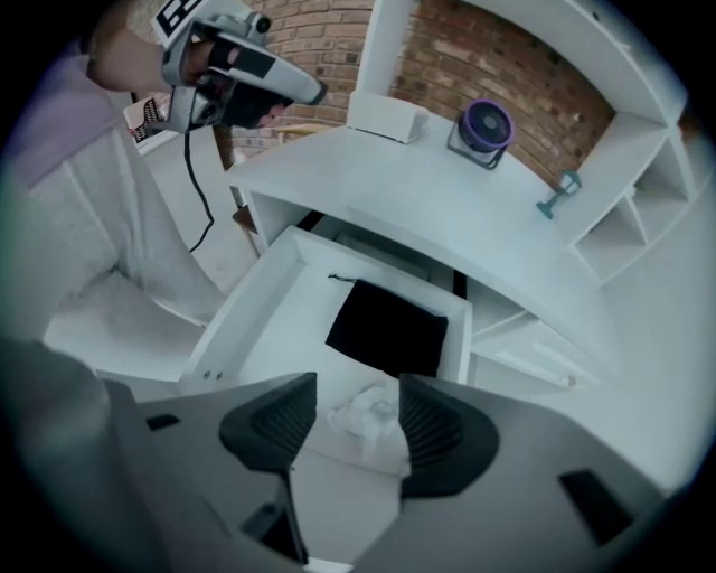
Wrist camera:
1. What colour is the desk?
White
2. Check: the flat black pouch at pixel [387, 328] nearer than 70 cm to camera?
Yes.
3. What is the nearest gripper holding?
Nothing, its jaws are open
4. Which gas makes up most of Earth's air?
Nitrogen
5. How much is the distance from the spot at [243, 188] to the open white drawer at pixel [263, 309]? Round it.
About 19 cm.
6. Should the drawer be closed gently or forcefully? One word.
Gently
